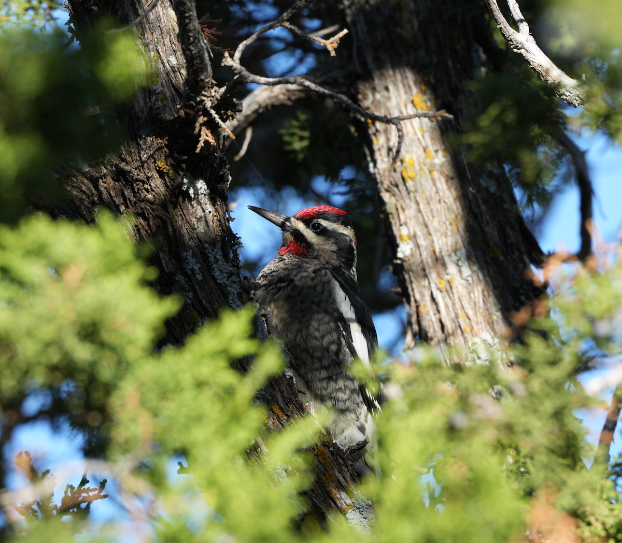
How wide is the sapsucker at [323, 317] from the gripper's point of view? 52 mm
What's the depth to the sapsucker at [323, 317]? 369 mm
